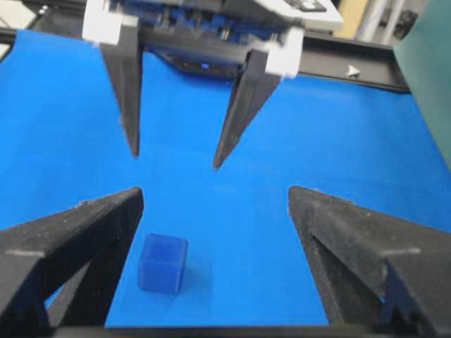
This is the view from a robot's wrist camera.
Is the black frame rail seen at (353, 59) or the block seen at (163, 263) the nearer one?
The block.
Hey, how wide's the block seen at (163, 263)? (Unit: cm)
3.8 cm.
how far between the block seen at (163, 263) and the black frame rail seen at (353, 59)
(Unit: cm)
59.4 cm.
